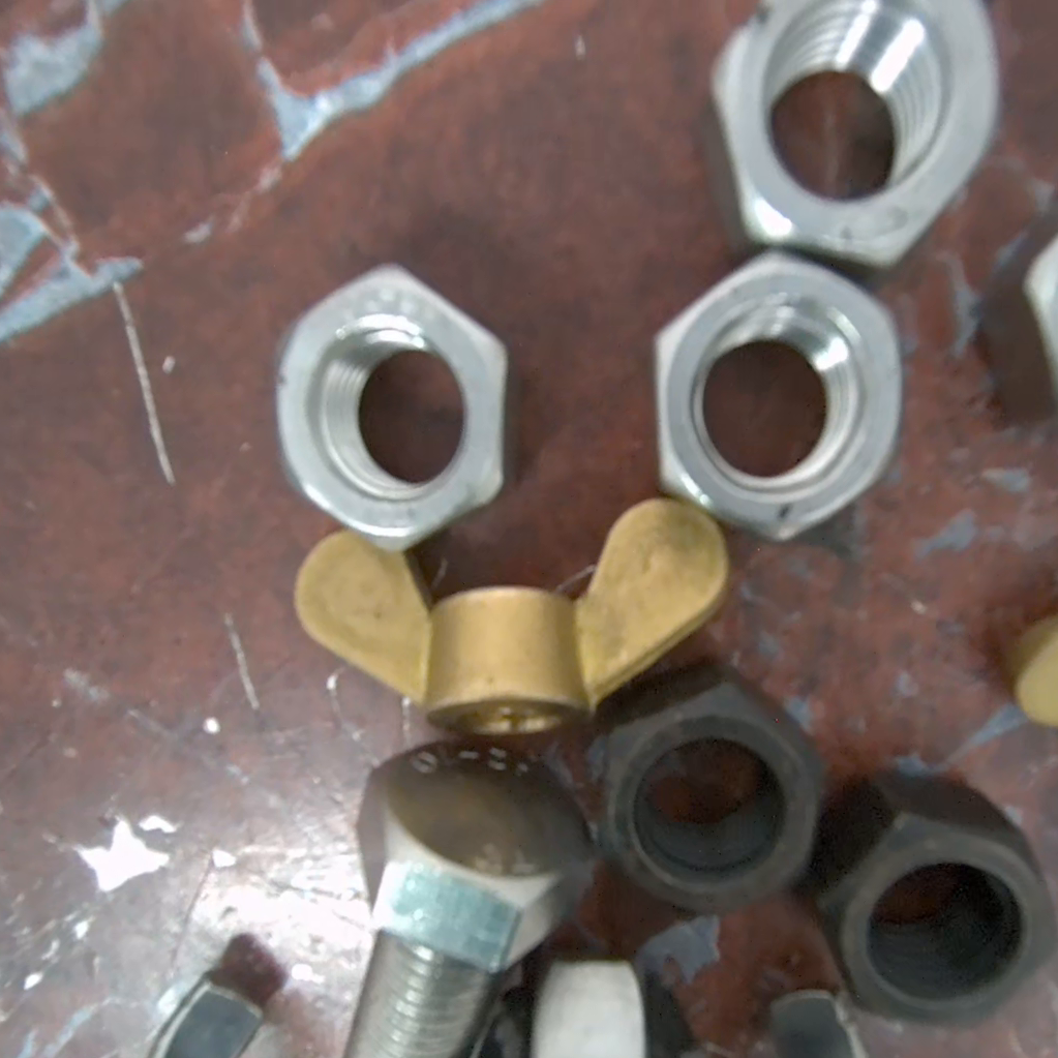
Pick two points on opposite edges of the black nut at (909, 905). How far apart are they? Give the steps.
Physical size ≈ 2.3 cm
Edges: (828, 936), (1034, 858)
Size in pixels = √((1034 − 828)² + (936 − 858)²) = 220 px
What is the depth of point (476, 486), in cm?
7.3
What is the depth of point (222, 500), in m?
0.087
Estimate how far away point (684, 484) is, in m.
0.071
